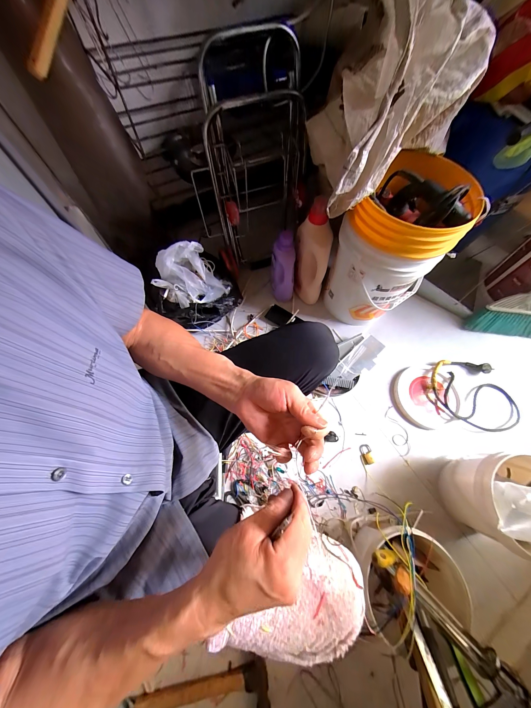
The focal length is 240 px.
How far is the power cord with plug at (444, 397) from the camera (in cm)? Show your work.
Edges: (427, 397), (512, 398)
Actual span ≈ 30.0 cm
Span in the image = √((512 - 427)² + (398 - 397)²) = 85 px
Depth = focal length · actual span / span in the image = 240 · 30.0 / 85 = 84.7 cm
